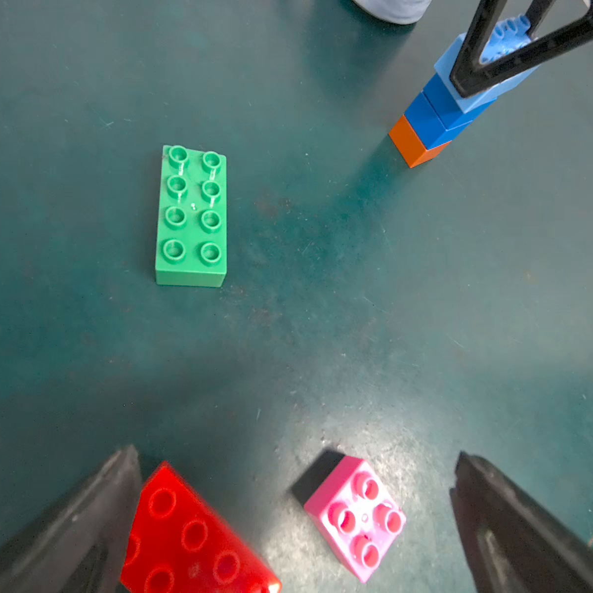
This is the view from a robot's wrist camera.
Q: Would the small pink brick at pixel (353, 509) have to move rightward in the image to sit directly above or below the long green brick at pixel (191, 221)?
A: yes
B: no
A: B
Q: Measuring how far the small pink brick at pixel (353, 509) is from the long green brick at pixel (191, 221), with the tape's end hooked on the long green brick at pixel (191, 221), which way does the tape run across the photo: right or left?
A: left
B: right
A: B
